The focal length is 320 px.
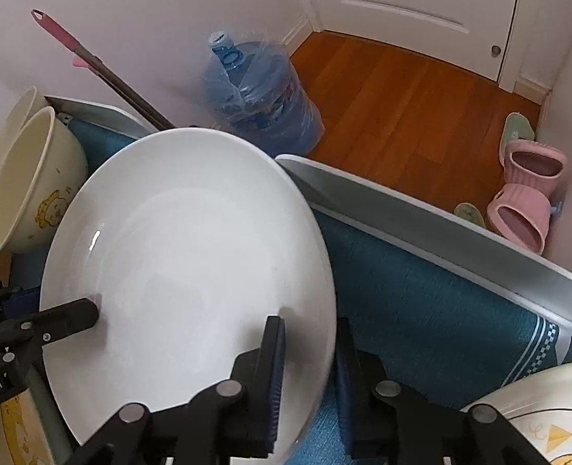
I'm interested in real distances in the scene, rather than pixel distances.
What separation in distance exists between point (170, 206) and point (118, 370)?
92 mm

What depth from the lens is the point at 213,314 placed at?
136 millimetres

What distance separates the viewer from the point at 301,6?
992mm

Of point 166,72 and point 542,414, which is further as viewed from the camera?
point 166,72

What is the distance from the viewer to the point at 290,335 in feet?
0.39

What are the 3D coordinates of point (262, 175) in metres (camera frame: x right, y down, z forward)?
(-0.009, -0.022, 0.123)

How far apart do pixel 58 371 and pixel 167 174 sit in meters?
0.13

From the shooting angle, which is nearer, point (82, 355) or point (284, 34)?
point (82, 355)

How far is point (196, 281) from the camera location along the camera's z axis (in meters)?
0.14

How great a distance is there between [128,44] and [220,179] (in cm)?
76.4

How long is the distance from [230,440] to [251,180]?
0.10 m

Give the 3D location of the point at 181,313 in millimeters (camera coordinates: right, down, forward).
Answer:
(-49, 38, 141)

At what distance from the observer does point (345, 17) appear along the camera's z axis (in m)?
0.95

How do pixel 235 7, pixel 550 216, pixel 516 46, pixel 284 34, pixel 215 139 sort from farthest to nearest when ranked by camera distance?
pixel 284 34 → pixel 235 7 → pixel 516 46 → pixel 550 216 → pixel 215 139

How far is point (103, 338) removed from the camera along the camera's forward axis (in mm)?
150

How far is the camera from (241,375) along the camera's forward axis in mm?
89

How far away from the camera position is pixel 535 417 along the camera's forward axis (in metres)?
0.07

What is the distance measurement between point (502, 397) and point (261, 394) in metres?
0.07

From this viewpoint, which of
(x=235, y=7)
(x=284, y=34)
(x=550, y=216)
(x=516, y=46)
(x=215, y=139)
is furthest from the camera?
(x=284, y=34)

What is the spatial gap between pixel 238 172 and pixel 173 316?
74mm

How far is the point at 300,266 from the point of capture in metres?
0.12

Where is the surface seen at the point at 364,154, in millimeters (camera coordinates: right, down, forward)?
(219, -221, 860)
